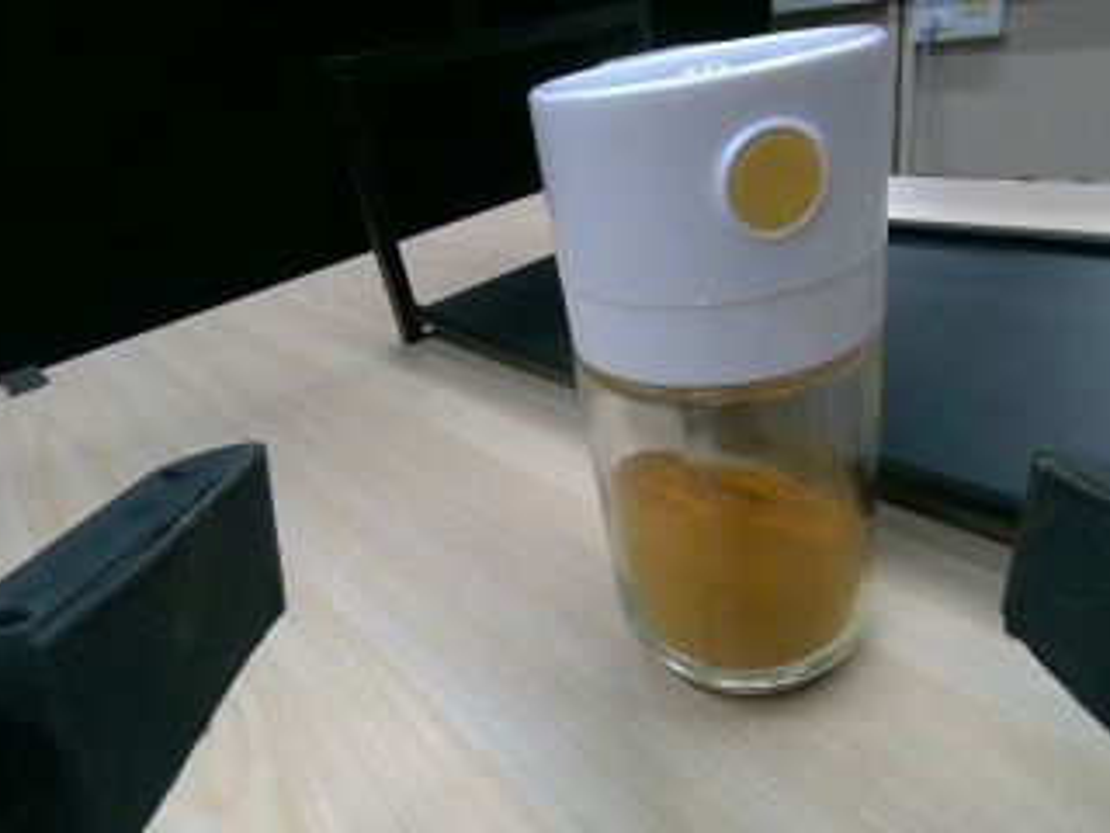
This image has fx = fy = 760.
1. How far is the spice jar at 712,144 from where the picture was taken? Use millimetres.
107
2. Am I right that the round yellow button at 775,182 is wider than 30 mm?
No
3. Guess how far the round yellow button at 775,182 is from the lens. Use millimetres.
110
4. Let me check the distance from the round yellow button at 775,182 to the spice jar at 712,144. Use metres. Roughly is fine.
0.01
